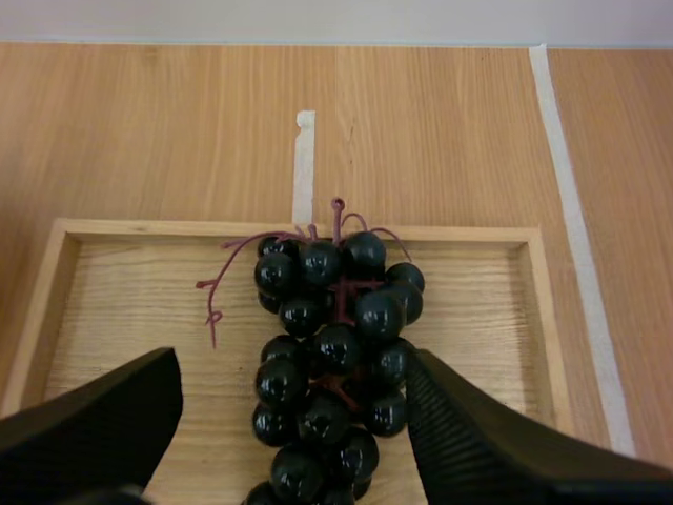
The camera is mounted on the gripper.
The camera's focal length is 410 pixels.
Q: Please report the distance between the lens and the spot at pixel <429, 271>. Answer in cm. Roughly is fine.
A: About 22 centimetres from the camera.
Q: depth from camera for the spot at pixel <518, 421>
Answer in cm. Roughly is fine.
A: About 7 centimetres from the camera.
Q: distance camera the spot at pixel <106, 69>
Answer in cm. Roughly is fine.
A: Its depth is about 28 centimetres.
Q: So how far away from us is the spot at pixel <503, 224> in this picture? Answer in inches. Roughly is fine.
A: Depth: 10 inches.
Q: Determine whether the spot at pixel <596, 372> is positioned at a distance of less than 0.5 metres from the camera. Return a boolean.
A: True
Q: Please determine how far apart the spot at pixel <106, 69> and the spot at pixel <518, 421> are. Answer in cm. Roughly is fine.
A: Just about 32 centimetres.
